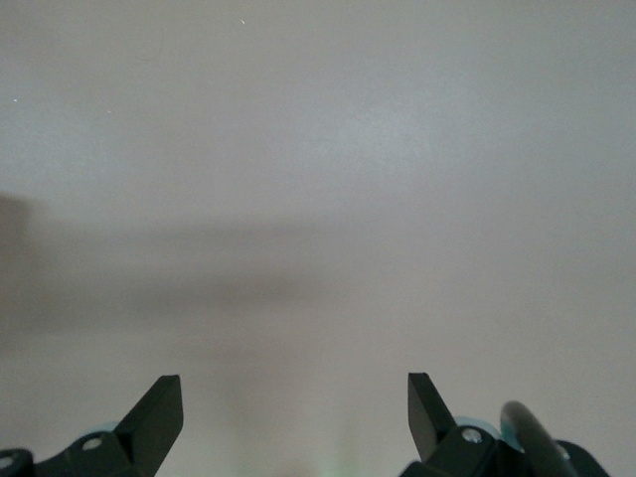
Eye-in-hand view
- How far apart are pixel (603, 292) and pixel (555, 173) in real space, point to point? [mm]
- About 214 millimetres
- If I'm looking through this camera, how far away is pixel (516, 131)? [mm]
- About 579 millimetres
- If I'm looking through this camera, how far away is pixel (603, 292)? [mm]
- About 618 millimetres
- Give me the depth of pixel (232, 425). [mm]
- About 665 millimetres
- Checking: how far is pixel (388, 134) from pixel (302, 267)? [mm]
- About 246 millimetres
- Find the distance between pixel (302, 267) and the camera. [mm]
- About 618 millimetres
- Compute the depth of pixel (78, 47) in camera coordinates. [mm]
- About 570 millimetres
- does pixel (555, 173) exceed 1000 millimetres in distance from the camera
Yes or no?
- No
